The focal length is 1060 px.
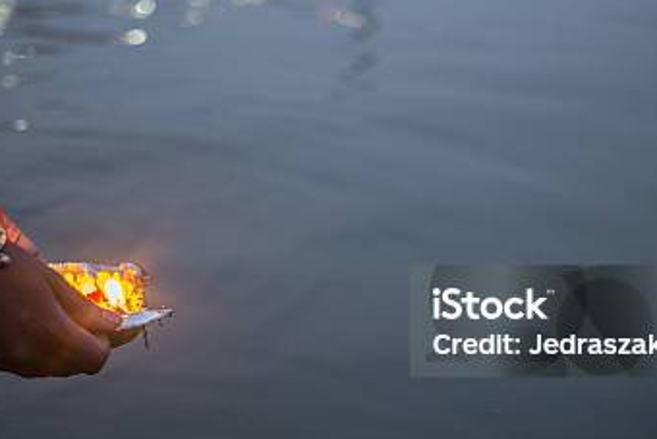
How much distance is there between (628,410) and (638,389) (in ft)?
0.42

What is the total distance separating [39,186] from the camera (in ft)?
15.0

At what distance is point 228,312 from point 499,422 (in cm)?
103

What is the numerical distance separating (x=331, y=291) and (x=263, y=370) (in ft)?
2.20

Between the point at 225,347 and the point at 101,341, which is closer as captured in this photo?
the point at 101,341

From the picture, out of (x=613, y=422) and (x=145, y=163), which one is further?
(x=145, y=163)

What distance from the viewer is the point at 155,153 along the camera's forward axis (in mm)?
5360

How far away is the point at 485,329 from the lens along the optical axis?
3.02 metres

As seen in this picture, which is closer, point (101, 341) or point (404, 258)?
point (101, 341)

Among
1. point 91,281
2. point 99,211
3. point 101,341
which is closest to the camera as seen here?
point 101,341

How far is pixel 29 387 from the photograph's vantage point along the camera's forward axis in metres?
2.64

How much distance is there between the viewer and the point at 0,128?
574 cm

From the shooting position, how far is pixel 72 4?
12.3m

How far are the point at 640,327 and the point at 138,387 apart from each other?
143 centimetres

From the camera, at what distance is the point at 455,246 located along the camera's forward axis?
410 centimetres

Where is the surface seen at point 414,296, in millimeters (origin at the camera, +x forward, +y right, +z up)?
(3505, 282, -253)

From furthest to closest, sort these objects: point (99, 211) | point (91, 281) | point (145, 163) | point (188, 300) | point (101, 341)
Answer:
point (145, 163) → point (99, 211) → point (188, 300) → point (91, 281) → point (101, 341)

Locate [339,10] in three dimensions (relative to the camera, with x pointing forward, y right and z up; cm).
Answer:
(1247, 12, 246)

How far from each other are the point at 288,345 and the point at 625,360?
3.09ft

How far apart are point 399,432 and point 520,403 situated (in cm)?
35

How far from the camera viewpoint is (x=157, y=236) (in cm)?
404

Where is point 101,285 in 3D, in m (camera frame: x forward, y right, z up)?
(2.23, -0.48, -0.14)

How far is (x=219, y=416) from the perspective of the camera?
263 cm
